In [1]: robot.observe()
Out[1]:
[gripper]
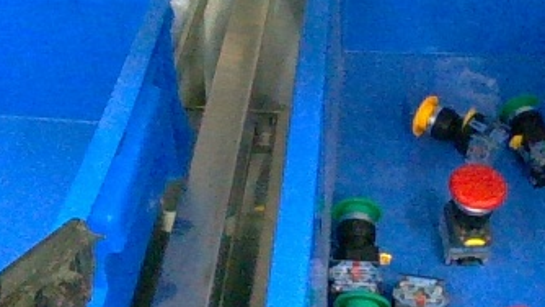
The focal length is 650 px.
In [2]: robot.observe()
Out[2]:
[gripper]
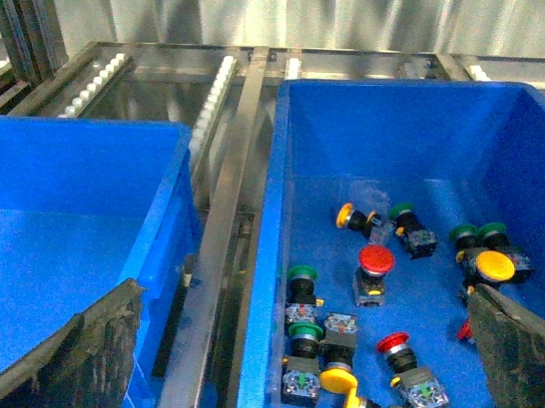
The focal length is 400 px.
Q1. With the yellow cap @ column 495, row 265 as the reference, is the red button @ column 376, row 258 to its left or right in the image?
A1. Left

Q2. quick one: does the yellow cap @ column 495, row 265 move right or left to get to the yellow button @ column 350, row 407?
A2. Left

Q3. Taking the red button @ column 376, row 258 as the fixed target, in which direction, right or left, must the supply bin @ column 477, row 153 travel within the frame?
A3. Left

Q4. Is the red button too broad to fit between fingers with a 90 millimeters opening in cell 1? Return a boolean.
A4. False

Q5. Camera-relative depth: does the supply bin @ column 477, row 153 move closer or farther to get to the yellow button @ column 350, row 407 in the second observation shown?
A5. Closer

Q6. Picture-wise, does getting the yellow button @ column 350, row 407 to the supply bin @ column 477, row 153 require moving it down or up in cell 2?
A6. Up

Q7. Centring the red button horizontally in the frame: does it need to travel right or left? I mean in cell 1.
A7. Left

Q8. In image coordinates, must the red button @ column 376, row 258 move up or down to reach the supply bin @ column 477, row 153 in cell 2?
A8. Up

